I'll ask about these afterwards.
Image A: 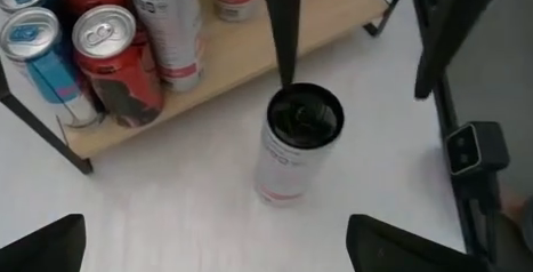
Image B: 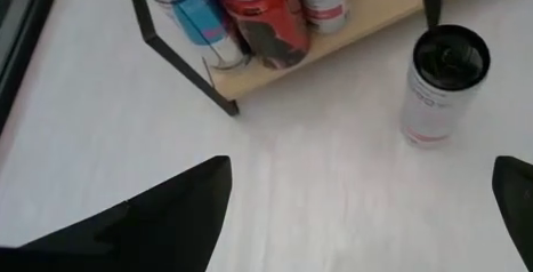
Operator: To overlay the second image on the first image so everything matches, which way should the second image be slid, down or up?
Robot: down
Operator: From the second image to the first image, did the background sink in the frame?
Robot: yes
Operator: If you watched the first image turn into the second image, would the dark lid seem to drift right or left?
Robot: right
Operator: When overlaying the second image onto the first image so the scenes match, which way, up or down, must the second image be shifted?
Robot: down
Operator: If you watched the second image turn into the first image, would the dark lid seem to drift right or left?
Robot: left
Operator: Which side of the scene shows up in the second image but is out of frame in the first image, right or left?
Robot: left
